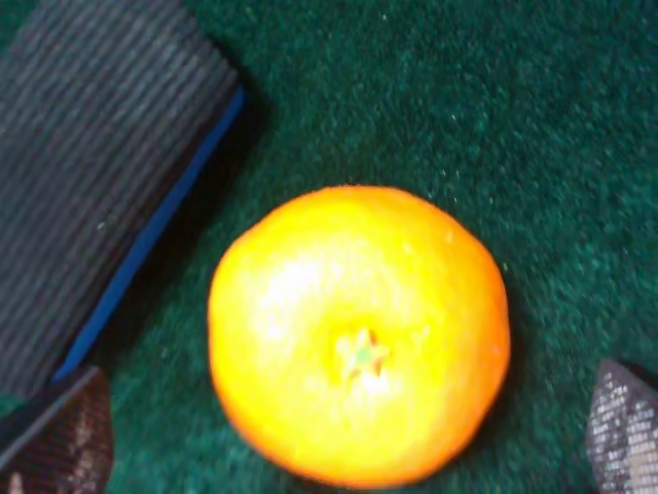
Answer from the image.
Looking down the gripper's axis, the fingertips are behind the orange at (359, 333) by 0.7 inches.
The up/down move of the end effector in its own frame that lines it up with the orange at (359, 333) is 0.3 inches up.
